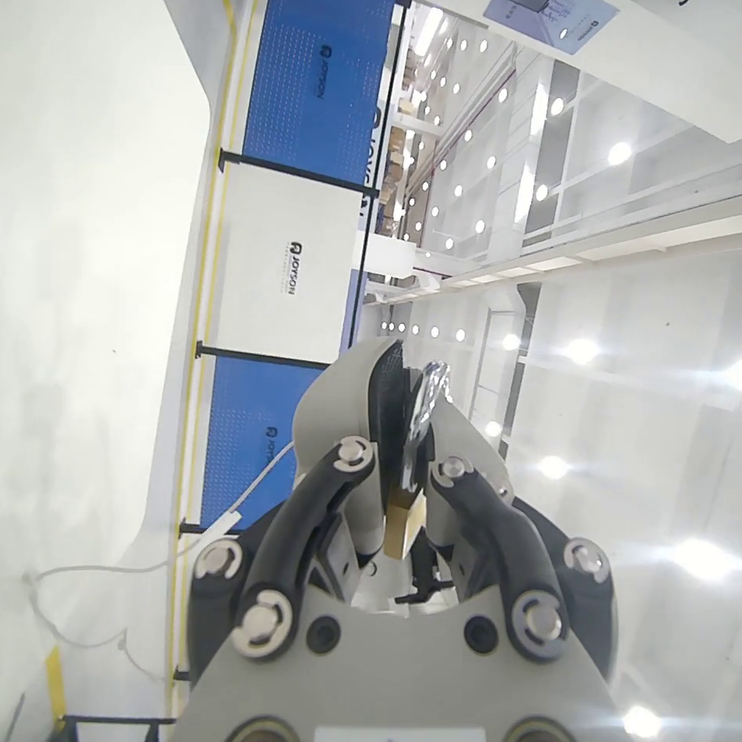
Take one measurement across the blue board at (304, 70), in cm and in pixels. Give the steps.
Real span ≈ 88.9 cm
Endpoints: (256, 62), (380, 83)
Span in the image = √((380 − 256)² + (83 − 62)²) = 126 px
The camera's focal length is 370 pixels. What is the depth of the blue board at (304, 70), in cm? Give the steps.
Distance = focal length × real span ÷ span in the image = 370 × 88.9 ÷ 126 = 261.1 cm
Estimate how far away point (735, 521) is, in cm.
607.7
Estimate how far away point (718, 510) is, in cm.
633.8
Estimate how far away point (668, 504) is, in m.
7.115
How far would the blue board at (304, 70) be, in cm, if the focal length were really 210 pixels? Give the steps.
Distance = focal length × real span ÷ span in the image = 210 × 88.9 ÷ 126 = 148.2 cm
